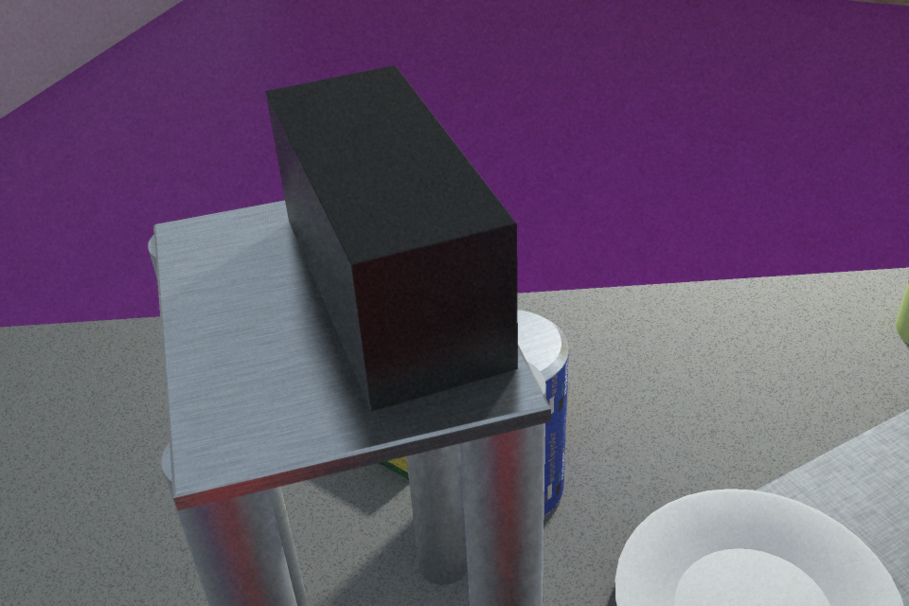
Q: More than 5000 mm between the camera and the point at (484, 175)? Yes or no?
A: No.
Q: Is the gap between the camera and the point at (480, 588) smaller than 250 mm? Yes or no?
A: No.
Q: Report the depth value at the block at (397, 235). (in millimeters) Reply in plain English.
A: Its depth is about 293 mm.
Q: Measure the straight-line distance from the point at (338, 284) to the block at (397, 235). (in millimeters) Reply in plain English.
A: That's roughly 35 mm.
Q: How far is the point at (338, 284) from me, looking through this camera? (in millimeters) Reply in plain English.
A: Depth: 317 mm.
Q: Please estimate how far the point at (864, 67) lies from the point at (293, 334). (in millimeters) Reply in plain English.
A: approx 2879 mm
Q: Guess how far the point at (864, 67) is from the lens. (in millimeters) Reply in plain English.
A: That's 2852 mm.
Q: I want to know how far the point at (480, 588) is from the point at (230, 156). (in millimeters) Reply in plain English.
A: It's about 2369 mm.
